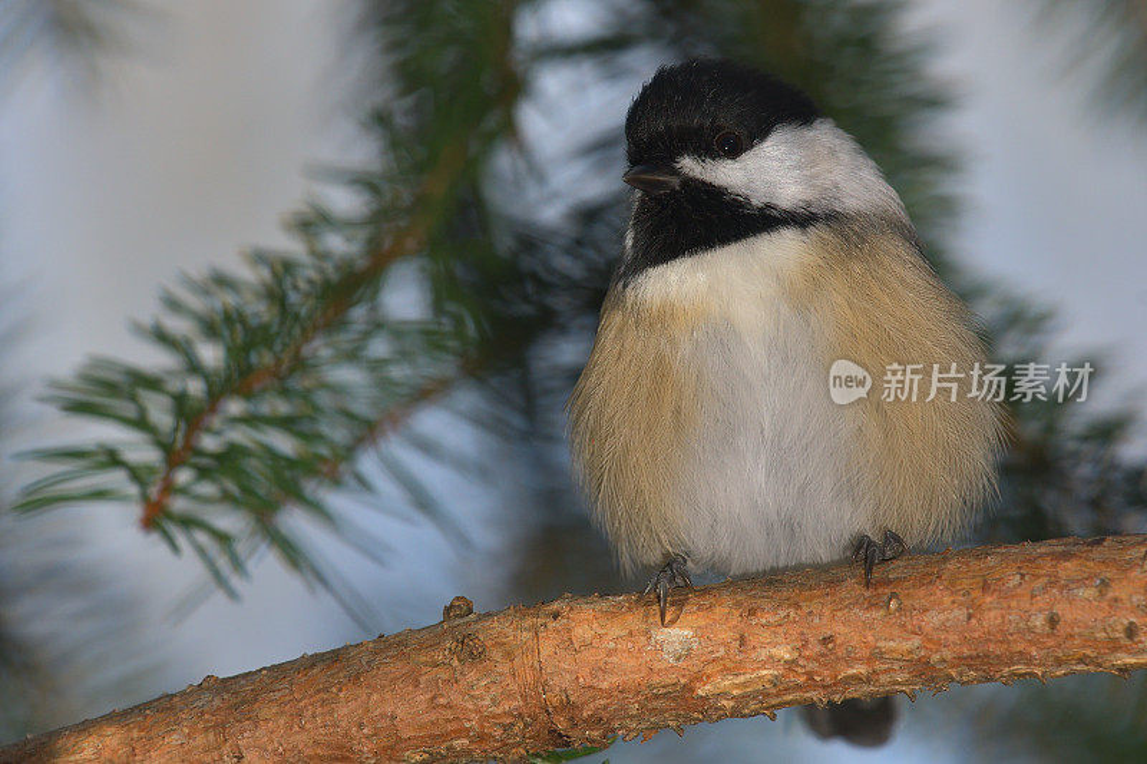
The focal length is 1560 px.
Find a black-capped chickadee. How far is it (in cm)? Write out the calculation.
Location: (770, 353)
Edges: (713, 60), (850, 737)
Apparent size = sqrt((850 - 713)^2 + (737 - 60)^2) = 691 px
Real size ≈ 10.0 cm
Distance = focal length * real size / apparent size = 1560 * 10.0 / 691 = 22.6 cm
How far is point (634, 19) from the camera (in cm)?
24.0
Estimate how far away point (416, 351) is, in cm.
21.5
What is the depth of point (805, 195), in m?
0.23
